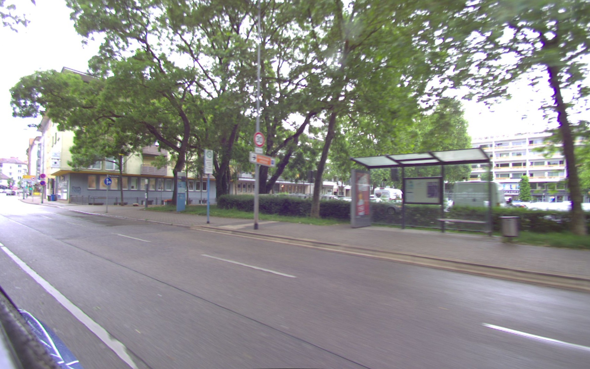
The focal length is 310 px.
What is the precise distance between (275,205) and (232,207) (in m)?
4.08

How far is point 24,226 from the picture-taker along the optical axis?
43.6 ft

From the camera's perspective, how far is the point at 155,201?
4525 centimetres

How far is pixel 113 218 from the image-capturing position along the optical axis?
18.8 m

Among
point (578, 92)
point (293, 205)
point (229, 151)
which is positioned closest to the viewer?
point (578, 92)

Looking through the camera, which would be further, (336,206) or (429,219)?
(336,206)

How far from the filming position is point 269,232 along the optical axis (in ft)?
37.3

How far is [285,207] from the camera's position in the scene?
19.0 metres

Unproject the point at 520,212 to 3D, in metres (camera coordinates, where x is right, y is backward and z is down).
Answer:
(8.70, -11.57, 1.06)

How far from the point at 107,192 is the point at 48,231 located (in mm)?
32299

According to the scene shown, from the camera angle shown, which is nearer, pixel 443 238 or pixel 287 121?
pixel 443 238

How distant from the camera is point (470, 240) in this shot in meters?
9.07

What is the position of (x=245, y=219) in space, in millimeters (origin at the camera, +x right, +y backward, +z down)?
(-2412, -16442, 1890)

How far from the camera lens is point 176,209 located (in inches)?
870

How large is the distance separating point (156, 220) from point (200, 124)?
60.5 ft

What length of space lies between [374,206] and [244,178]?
43419 millimetres

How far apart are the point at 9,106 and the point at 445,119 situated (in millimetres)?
25605

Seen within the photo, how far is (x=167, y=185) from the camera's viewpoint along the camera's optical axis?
47005 mm

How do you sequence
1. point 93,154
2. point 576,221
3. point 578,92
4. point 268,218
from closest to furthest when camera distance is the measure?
point 576,221, point 578,92, point 268,218, point 93,154

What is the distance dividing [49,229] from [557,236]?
57.6 ft

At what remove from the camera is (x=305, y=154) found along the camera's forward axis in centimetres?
2610

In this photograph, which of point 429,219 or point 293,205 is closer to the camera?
point 429,219

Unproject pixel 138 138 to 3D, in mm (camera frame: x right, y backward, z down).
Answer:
(-14546, -29399, -4150)
